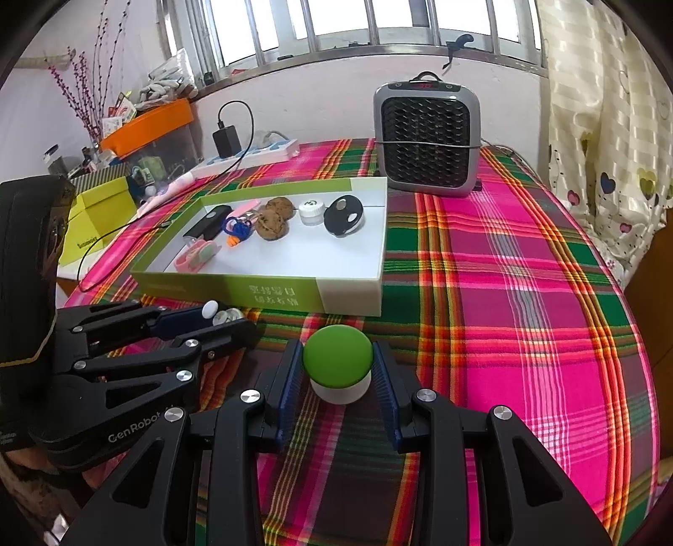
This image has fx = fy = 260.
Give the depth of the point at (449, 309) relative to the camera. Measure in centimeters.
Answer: ~16.2 centimeters.
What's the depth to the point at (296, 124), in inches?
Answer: ~21.3 inches.
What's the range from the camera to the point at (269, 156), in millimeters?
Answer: ~436 millimeters.
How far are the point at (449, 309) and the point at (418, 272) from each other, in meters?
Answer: ~0.040 meters.
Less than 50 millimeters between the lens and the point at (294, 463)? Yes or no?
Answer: No.
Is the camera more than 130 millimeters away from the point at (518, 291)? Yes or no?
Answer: Yes.
